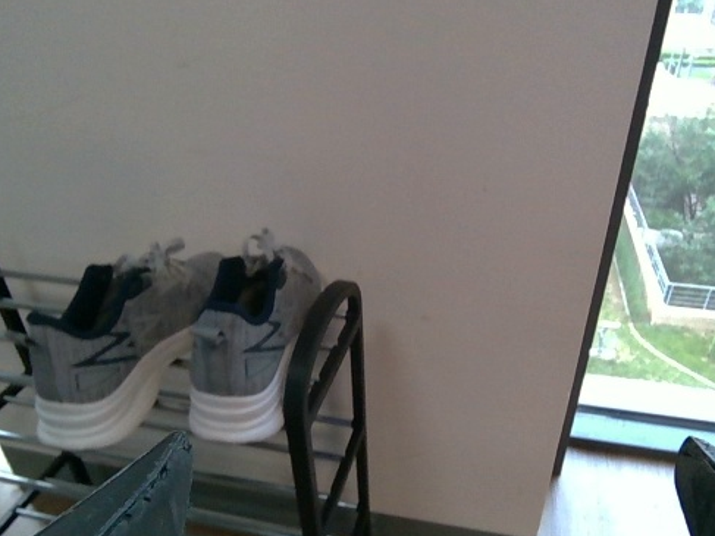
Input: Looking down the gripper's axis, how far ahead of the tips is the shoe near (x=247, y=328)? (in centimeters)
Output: About 27.4 centimeters.
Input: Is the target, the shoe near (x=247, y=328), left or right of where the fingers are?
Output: Left.
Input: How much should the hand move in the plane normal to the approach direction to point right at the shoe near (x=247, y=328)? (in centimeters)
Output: 10.6 centimeters left, then 13.8 centimeters down.
